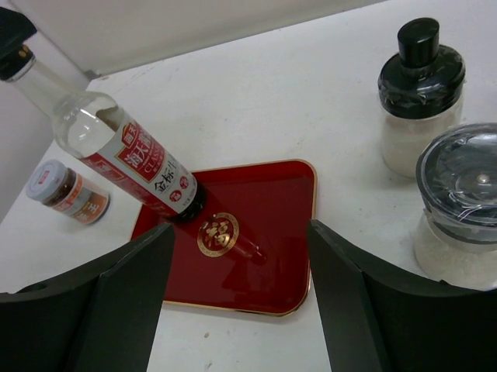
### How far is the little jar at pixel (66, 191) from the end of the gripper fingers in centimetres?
36.3

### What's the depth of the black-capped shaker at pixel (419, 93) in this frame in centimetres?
21.5

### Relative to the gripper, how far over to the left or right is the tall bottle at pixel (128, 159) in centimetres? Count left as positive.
+10.9

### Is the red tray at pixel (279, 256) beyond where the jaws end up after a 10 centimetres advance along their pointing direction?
No

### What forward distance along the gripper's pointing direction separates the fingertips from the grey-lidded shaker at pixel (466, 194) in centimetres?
1.3

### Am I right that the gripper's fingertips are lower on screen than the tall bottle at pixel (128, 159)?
Yes

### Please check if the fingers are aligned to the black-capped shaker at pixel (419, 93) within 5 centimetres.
No

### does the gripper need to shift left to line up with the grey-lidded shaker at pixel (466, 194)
No

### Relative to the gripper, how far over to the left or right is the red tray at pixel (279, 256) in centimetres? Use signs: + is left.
-3.6

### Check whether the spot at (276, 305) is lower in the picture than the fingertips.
Yes

